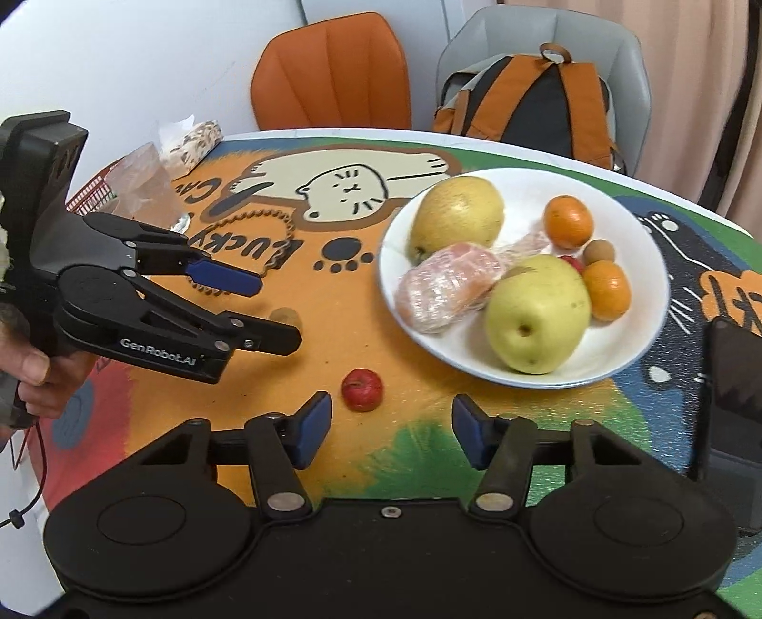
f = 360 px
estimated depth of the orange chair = 88 centimetres
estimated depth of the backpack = 51 centimetres
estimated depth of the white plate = 18 centimetres
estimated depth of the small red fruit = 21 centimetres
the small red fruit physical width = 3 centimetres
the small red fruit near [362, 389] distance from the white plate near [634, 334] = 17 centimetres
